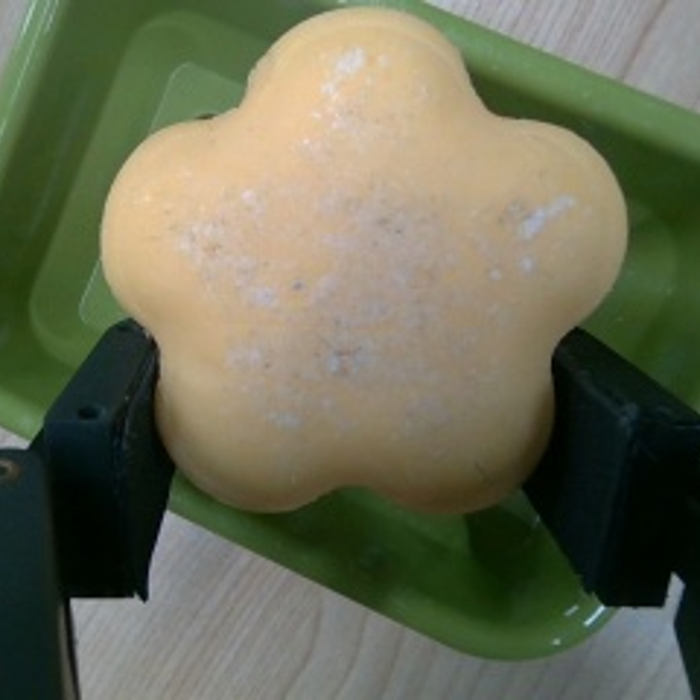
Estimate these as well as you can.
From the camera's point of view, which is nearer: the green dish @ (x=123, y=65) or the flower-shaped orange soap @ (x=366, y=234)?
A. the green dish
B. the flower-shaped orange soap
B
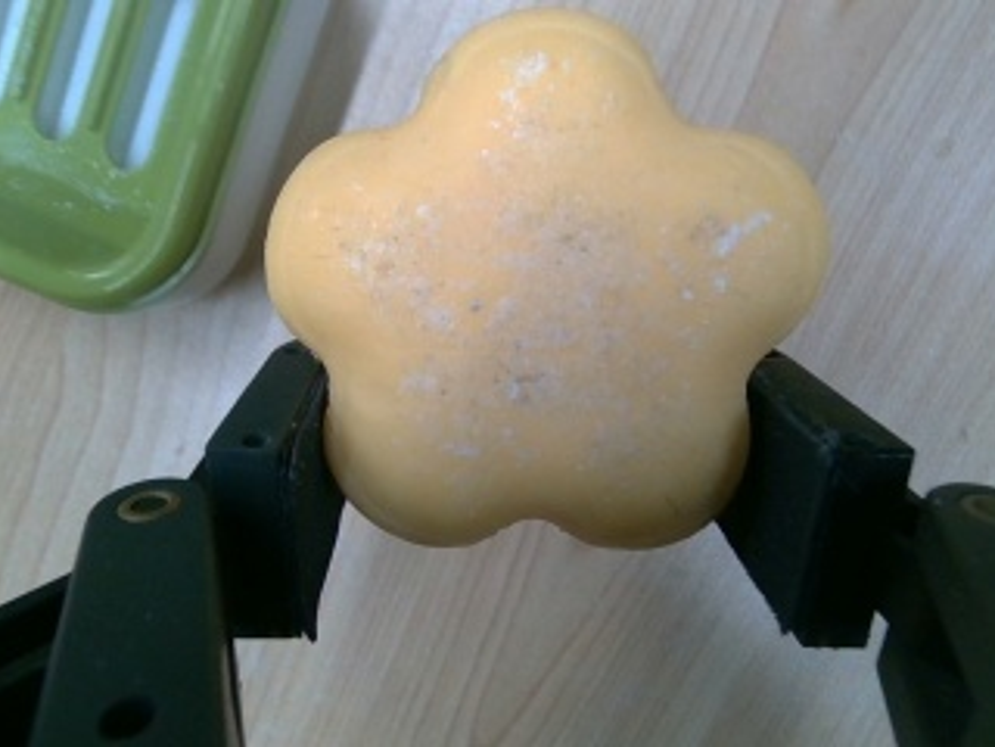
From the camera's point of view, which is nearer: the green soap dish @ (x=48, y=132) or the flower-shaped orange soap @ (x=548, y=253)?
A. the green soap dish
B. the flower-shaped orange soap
B
